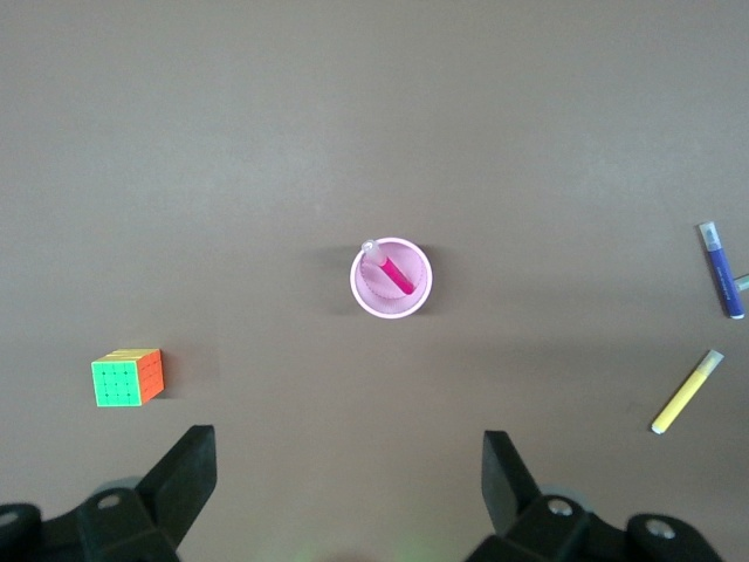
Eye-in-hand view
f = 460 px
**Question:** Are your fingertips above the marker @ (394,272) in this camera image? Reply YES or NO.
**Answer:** NO.

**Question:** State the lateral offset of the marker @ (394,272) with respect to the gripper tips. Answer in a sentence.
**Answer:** The TCP must translate sideways to align with the marker @ (394,272), by 3.0 cm to the right.

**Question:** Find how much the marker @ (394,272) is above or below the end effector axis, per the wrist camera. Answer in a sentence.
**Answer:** According to the wrist camera, the marker @ (394,272) sits relative to the claw's center line at 4.6 cm up.

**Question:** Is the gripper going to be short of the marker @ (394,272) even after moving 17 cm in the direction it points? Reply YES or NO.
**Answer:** YES.

